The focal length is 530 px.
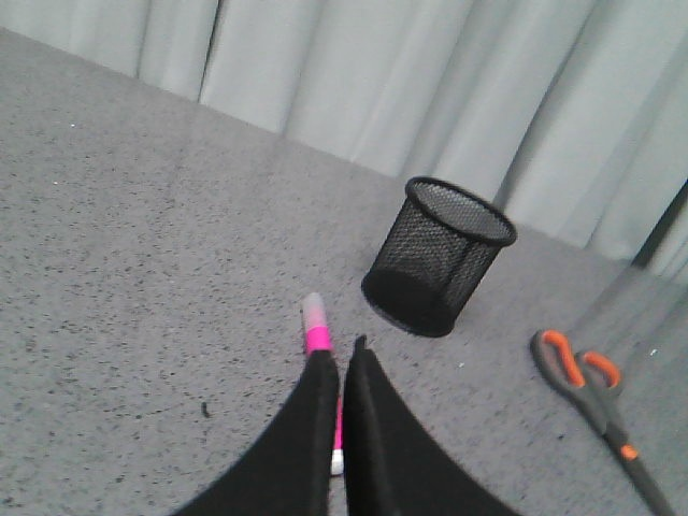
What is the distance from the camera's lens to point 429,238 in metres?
0.37

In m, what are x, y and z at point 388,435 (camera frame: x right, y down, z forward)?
(0.006, 0.030, 0.079)

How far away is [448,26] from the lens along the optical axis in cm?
58.7

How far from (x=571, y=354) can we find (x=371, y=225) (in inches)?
8.44

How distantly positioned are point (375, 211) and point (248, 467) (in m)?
0.50

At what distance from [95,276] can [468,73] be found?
1.610ft

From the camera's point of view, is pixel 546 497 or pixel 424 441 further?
pixel 546 497

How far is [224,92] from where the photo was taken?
62.3 centimetres

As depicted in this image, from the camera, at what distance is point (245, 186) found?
49.8 centimetres

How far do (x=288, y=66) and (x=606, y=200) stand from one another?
0.45 metres

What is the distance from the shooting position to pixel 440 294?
1.258 feet

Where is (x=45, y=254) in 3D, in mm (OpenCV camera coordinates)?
(-180, 11, 321)

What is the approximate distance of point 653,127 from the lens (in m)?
0.70

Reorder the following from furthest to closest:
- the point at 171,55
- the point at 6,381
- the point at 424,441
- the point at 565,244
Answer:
the point at 565,244
the point at 171,55
the point at 6,381
the point at 424,441

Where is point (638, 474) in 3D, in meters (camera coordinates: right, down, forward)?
(0.195, 0.159, 0.356)

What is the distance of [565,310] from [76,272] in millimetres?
450

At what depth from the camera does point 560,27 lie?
61.1 cm

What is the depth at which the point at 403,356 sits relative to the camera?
0.37 m

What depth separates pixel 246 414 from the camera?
280 millimetres

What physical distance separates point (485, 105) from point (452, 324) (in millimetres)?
325

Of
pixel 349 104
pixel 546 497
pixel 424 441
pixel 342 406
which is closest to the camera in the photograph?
pixel 424 441

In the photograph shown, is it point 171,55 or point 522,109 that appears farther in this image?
point 522,109

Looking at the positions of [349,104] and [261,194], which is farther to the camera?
[349,104]
